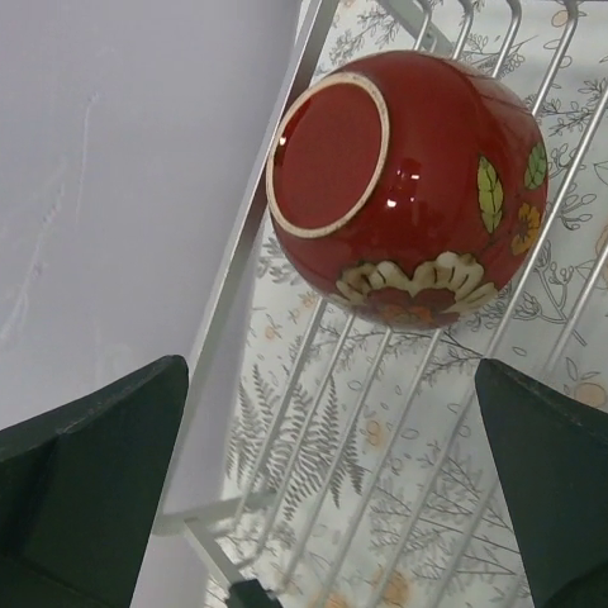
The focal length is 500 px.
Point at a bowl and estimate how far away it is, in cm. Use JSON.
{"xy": [409, 164], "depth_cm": 15.7}
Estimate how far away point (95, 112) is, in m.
0.311
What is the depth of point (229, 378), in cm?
37.3
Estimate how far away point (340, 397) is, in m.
0.300
